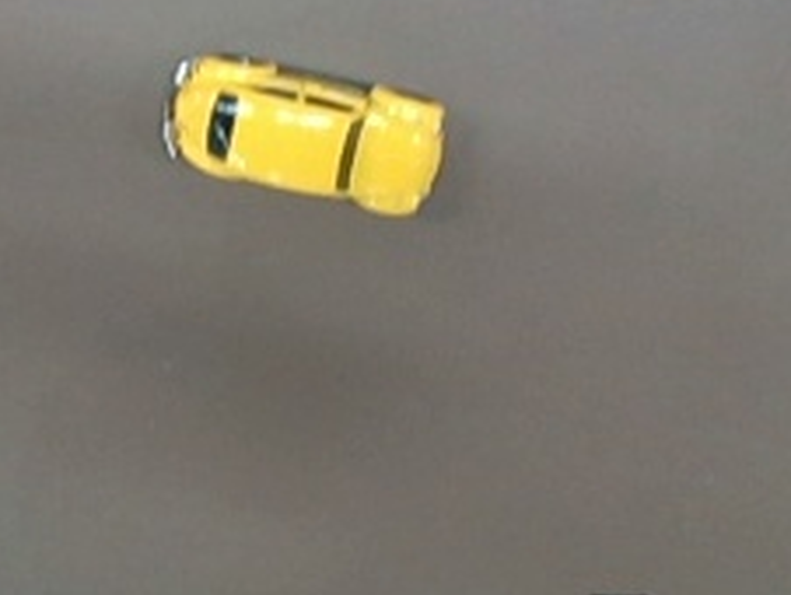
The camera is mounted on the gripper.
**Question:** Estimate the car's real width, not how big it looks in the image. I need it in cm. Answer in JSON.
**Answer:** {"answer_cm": 4.6}

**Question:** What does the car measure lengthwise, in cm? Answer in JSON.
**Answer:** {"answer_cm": 10.9}

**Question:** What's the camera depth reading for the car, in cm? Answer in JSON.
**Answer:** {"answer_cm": 51.3}

